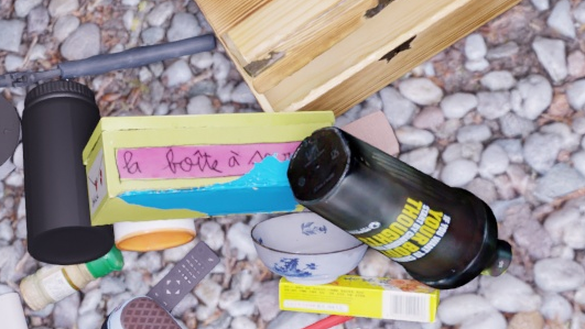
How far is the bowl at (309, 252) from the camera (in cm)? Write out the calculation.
Opposite edges: (260, 221), (346, 274)
True size across the view ≈ 9.6 cm
Apparent size = √((346 - 260)² + (274 - 221)²) = 101 px
Focal length ≈ 1010 px
Distance from the camera = focal length · true size / apparent size = 1010 · 9.6 / 101 = 96.0 cm
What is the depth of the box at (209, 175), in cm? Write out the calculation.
Opposite edges: (88, 140), (334, 123)
True size across the view ≈ 23.1 cm
Apparent size = √((334 - 88)² + (140 - 123)²) = 247 px
Distance from the camera = focal length · true size / apparent size = 1010 · 23.1 / 247 = 94.5 cm
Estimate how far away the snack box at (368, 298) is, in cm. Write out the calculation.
Opposite edges: (278, 291), (438, 303)
True size across the view ≈ 15.3 cm
Apparent size = √((438 - 278)² + (303 - 291)²) = 160 px
Distance from the camera = focal length · true size / apparent size = 1010 · 15.3 / 160 = 96.6 cm
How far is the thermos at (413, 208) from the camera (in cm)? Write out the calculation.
Opposite edges: (290, 159), (506, 267)
True size across the view ≈ 21.3 cm
Apparent size = √((506 - 290)² + (267 - 159)²) = 241 px
Distance from the camera = focal length · true size / apparent size = 1010 · 21.3 / 241 = 89.3 cm
